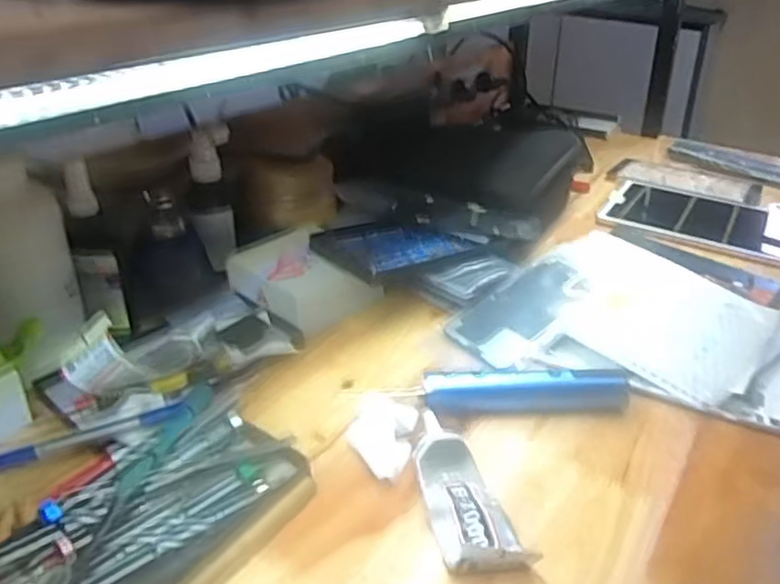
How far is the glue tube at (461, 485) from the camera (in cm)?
41.2
